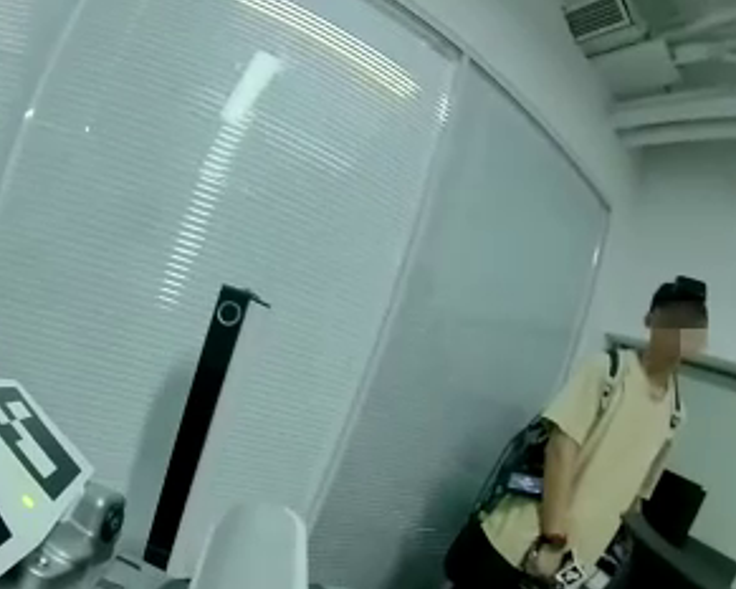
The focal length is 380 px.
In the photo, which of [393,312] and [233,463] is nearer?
[233,463]

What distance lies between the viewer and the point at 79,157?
2.453 feet

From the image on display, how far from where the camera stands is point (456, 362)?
142.2cm

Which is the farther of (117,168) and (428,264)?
(428,264)

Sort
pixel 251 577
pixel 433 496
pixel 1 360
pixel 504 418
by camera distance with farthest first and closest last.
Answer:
pixel 504 418 > pixel 433 496 > pixel 1 360 > pixel 251 577

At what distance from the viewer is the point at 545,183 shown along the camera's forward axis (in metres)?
1.65

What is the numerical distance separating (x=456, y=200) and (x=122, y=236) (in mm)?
1048

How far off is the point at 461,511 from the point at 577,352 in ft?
3.10

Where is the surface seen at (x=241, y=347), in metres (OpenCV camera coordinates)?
(-0.240, 0.098, 0.709)

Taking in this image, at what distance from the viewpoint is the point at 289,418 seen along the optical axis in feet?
3.51

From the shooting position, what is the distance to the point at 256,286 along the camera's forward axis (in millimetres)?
1002

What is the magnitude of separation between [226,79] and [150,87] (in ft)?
0.65

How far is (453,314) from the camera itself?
1.40 meters

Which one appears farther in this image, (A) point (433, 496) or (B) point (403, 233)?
(A) point (433, 496)

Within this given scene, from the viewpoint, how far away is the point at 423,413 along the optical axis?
1.36 metres

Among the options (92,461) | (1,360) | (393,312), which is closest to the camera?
(1,360)

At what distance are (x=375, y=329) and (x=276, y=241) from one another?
1.348 ft

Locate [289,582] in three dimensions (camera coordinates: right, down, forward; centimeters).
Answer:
(-1.6, 7.3, 7.9)

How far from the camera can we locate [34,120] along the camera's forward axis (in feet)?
2.24

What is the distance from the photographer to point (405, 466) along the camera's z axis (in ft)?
4.39

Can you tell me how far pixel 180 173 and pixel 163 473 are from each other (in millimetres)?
814

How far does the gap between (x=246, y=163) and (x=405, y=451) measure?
1.07 metres

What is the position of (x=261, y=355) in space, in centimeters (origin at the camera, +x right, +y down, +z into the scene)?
(-28.6, 16.1, 101.5)
